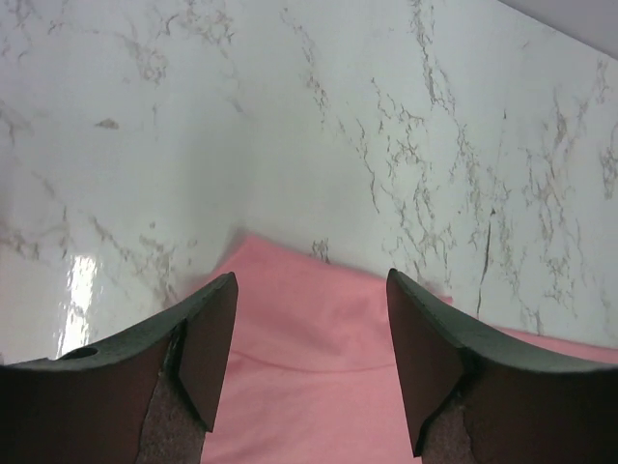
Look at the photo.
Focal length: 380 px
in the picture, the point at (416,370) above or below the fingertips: below
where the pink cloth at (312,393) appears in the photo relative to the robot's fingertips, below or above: below
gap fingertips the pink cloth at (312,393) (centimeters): 15
